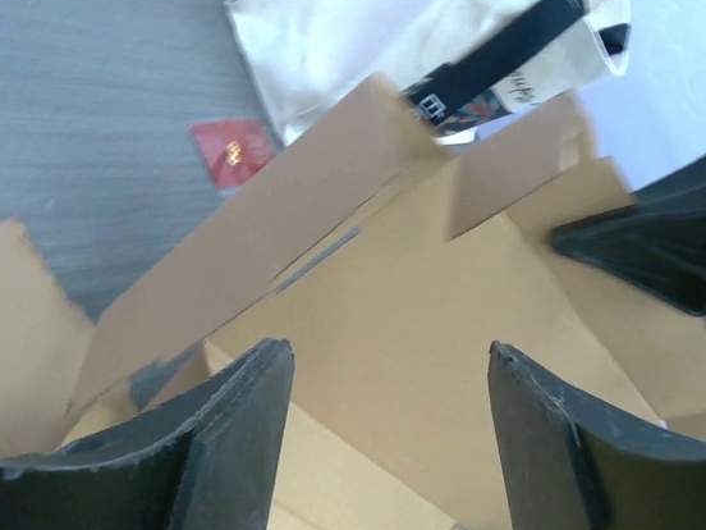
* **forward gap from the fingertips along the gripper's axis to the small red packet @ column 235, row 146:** 11.3 in
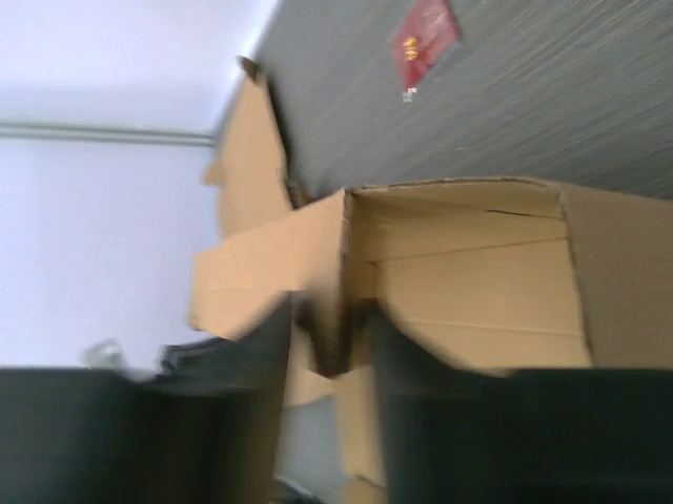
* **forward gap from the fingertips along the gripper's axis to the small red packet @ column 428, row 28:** 10.7 in
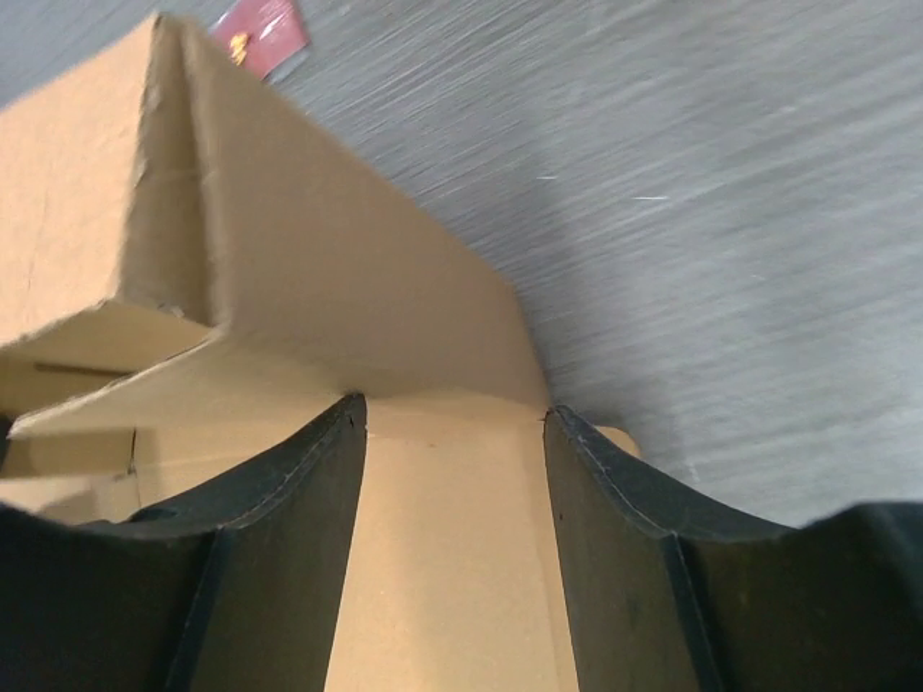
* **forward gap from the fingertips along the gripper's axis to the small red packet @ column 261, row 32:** 11.0 in
